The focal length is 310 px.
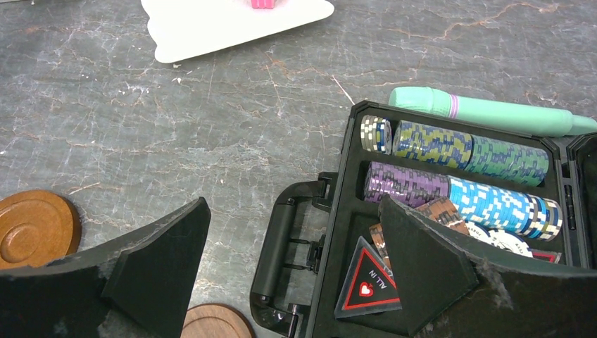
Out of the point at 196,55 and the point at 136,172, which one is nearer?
the point at 136,172

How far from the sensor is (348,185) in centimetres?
28.4

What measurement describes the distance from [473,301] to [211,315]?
26.5 cm

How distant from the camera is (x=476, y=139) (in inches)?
11.19

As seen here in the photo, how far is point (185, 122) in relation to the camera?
0.372 metres

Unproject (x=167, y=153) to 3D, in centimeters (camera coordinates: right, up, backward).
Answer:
(-15.2, 1.9, -35.6)

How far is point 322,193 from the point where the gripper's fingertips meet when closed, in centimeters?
14.2

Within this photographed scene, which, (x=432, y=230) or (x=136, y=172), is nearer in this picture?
(x=432, y=230)

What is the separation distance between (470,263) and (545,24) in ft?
1.732

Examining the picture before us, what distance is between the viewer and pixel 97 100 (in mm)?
387

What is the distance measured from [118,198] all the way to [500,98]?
1.558ft

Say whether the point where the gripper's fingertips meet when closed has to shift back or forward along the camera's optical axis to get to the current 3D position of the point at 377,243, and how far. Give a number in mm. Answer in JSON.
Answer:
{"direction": "forward", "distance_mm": 93}

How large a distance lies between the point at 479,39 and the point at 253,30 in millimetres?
314

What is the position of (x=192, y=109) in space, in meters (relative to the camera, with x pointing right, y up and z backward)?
(-0.131, 0.076, -0.380)

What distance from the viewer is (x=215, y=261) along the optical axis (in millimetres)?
308

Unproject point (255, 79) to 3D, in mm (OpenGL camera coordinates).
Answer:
(-55, 117, -396)

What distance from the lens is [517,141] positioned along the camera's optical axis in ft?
0.966

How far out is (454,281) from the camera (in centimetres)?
8.0

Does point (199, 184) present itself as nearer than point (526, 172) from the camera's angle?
No

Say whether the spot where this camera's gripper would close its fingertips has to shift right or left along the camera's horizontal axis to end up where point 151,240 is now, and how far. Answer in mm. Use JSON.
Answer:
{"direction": "left", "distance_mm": 42}

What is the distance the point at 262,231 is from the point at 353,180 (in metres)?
0.110

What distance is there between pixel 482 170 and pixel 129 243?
297 mm

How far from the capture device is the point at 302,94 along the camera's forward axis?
0.387 metres

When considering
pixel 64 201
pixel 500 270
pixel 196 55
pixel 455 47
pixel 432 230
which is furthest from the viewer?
pixel 455 47

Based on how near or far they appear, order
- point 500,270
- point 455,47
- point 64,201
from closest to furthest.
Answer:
point 500,270 → point 64,201 → point 455,47

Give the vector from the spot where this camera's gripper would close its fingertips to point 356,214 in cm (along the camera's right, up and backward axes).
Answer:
(5.5, -2.3, -12.6)

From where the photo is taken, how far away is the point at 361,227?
274 mm
